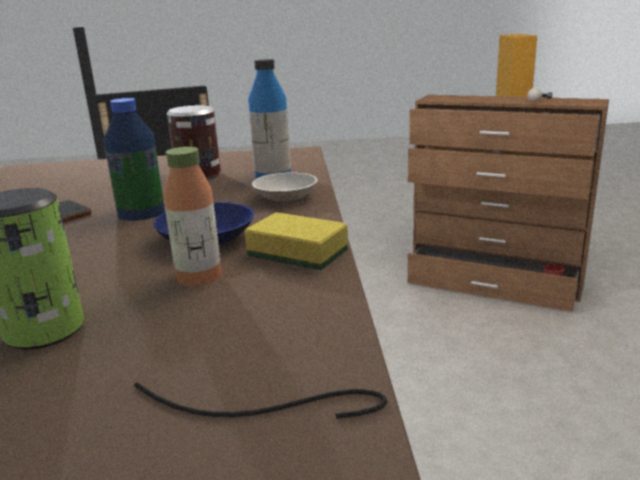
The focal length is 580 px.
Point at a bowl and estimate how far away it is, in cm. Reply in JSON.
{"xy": [285, 184], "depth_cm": 86.5}
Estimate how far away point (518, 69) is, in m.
2.59
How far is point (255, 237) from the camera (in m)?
0.63
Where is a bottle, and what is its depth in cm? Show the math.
Location: (133, 164)
Opposite edges: (122, 99), (141, 219)
Span in pixels = √((141 − 122)² + (219 − 99)²) = 121 px
Physical span ≈ 15.4 cm
Depth = focal length × physical span / span in pixels = 580 × 15.4 / 121 = 73.8 cm
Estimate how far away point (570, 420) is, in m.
1.66
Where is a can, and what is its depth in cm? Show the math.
Location: (35, 272)
Opposite edges: (41, 347), (42, 188)
Span in pixels = √((42 − 41)² + (347 − 188)²) = 159 px
Physical span ≈ 13.1 cm
Depth = focal length × physical span / span in pixels = 580 × 13.1 / 159 = 47.8 cm
